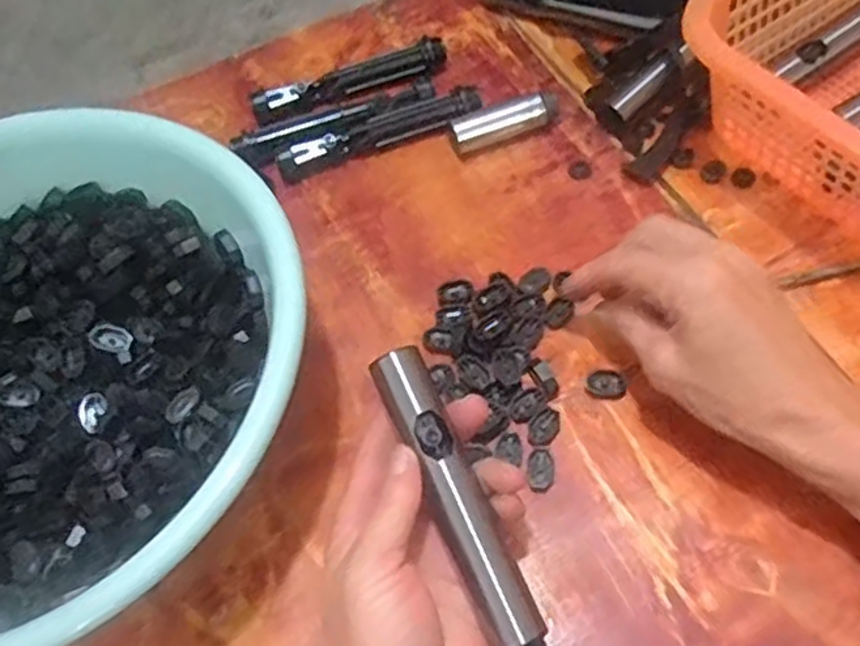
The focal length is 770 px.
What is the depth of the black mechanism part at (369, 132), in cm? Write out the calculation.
Opposite edges: (278, 170), (480, 96)
True size ≈ 14.7 cm
Size in the image = sqrt((480 - 278)^2 + (170 - 96)^2) = 215 px
Depth = focal length * true size / size in the image = 770 * 14.7 / 215 = 52.6 cm
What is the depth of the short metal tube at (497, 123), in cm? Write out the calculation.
Opposite edges: (452, 140), (556, 102)
True size ≈ 7.6 cm
Size in the image = sqrt((556 - 452)^2 + (140 - 102)^2) = 111 px
Depth = focal length * true size / size in the image = 770 * 7.6 / 111 = 52.7 cm
